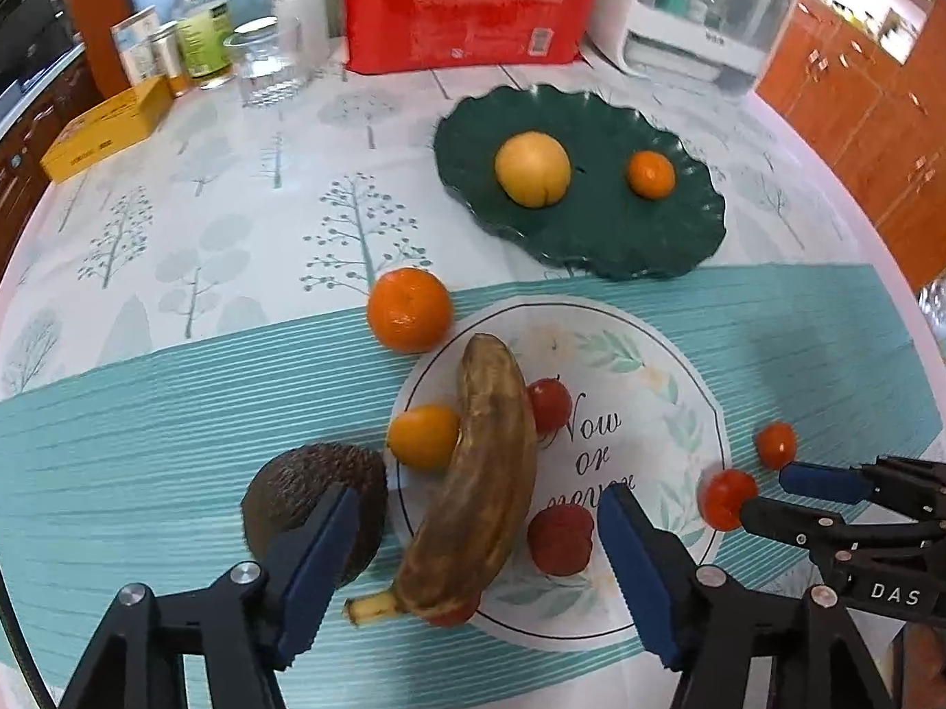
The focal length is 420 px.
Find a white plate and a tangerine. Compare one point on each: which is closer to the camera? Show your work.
White plate: at (645, 426), depth ~ 23.0 cm
Tangerine: at (408, 312), depth ~ 20.8 cm
Comparison: 20.8 < 23.0
Closer to the camera: tangerine
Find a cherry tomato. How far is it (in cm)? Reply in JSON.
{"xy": [728, 488], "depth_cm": 19.4}
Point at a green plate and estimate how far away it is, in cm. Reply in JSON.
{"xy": [603, 228], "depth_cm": 28.1}
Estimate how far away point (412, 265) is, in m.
0.262
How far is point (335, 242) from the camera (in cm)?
26.5
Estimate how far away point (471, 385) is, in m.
0.193
